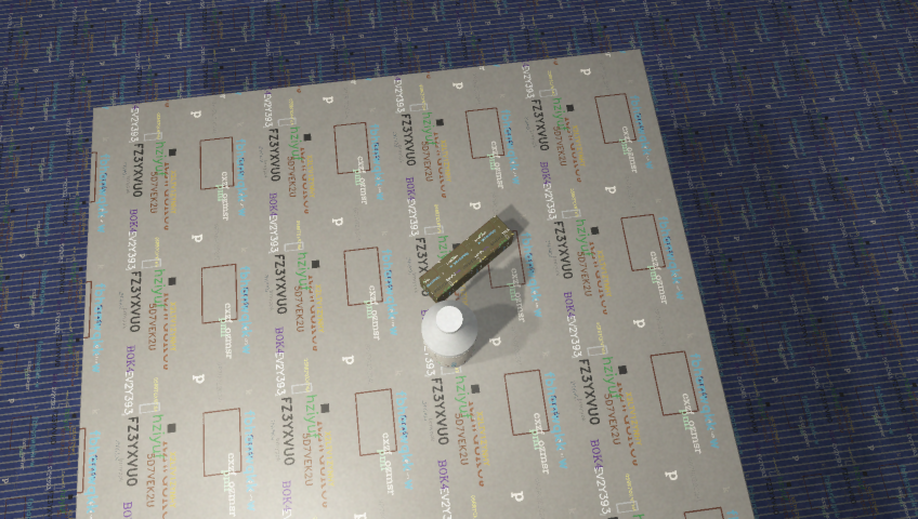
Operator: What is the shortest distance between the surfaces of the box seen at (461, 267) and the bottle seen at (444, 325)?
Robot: about 21 millimeters
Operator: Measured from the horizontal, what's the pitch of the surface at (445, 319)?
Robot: about 0 deg
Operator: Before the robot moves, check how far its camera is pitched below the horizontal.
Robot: about 73 deg
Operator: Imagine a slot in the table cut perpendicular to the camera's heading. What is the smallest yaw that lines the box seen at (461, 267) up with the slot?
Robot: about 41 deg
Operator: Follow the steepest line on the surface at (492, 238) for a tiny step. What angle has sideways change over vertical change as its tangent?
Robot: about 90 deg
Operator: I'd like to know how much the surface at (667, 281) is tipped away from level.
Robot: about 0 deg
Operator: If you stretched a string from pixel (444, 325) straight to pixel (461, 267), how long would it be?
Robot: about 161 millimeters
